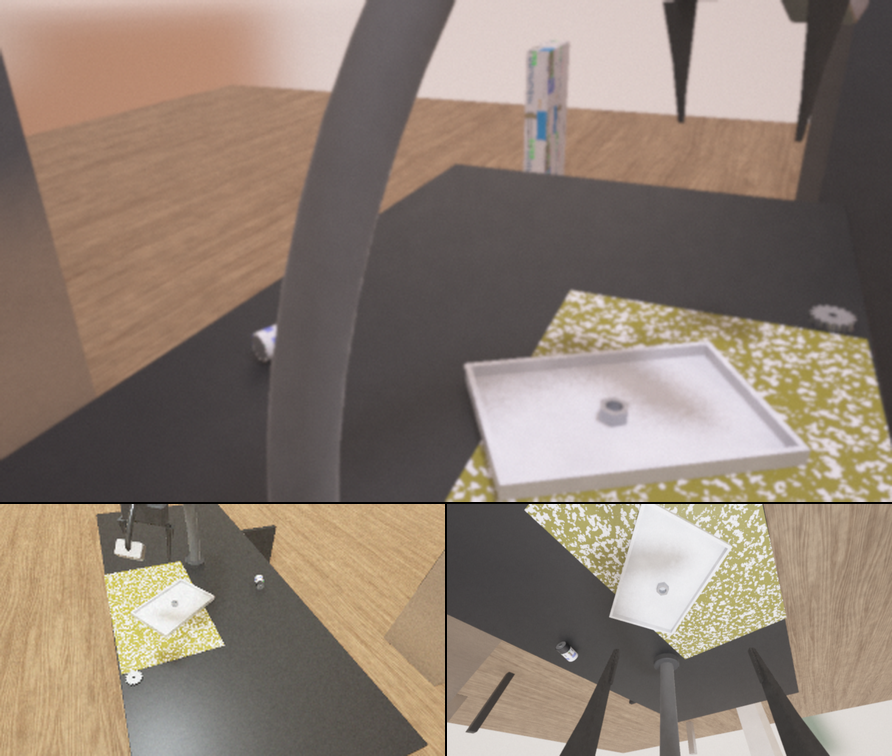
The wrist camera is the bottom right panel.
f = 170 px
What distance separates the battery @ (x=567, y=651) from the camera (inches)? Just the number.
19.9

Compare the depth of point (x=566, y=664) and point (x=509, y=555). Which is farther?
point (x=566, y=664)

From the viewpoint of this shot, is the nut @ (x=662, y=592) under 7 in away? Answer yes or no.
no

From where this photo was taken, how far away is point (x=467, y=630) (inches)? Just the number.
44.7

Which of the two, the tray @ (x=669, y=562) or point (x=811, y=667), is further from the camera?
point (x=811, y=667)

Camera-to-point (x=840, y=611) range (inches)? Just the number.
55.7

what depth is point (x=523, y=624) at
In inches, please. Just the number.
18.0

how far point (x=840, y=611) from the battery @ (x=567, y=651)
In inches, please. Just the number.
77.4

